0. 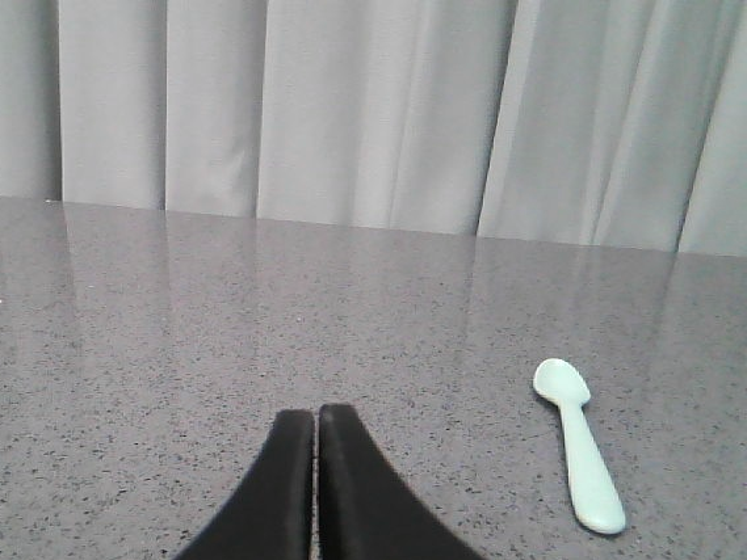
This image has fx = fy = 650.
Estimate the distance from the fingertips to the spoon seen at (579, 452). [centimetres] Around 26.4 centimetres
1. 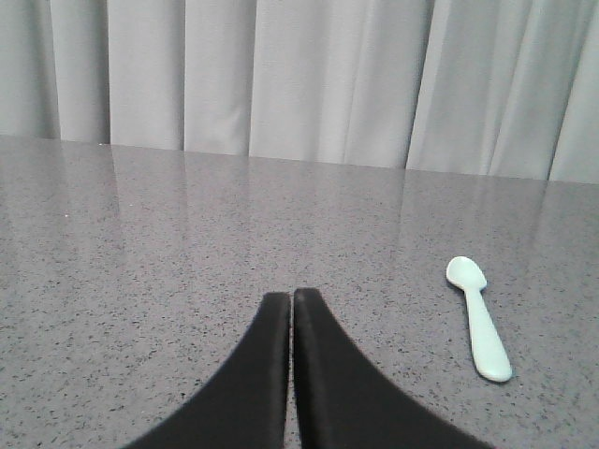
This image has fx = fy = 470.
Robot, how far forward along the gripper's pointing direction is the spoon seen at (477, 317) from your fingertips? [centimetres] Around 18.8 centimetres
